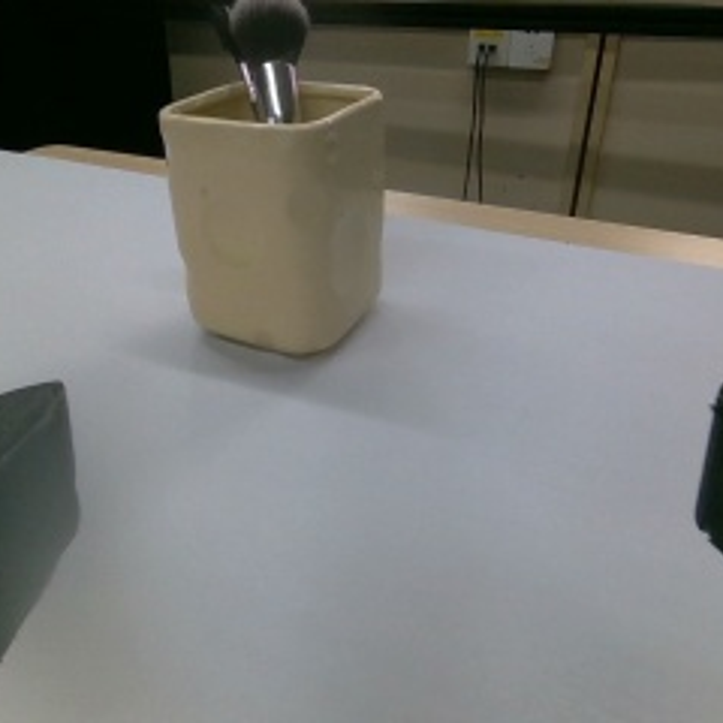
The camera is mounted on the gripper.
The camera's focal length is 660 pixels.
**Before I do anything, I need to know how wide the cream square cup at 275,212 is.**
About 94 millimetres.

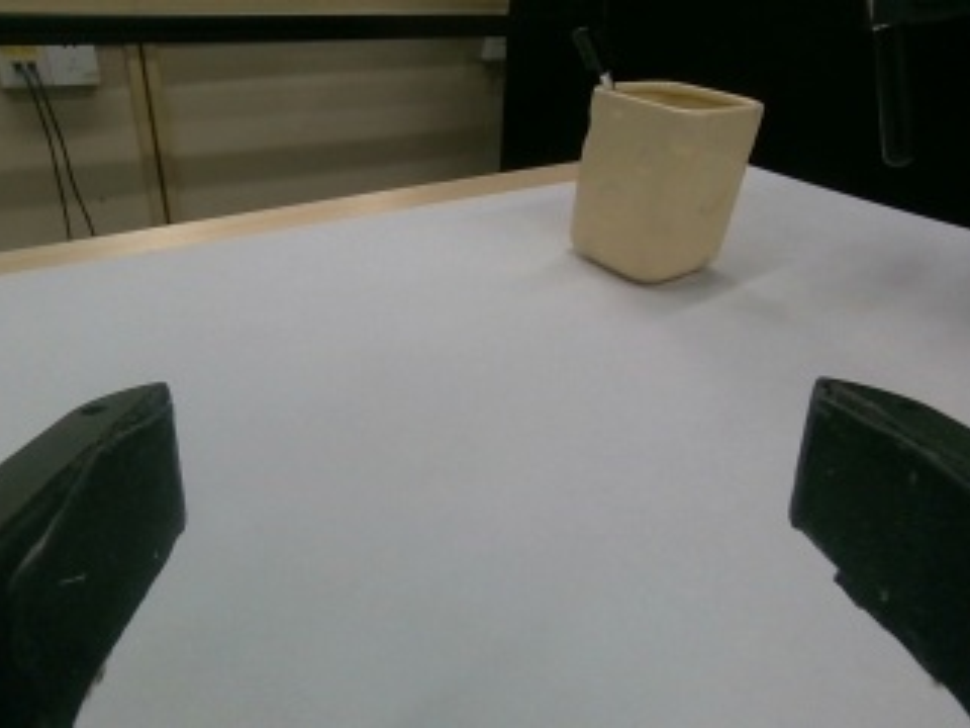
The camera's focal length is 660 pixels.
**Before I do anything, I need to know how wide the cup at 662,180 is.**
About 96 millimetres.

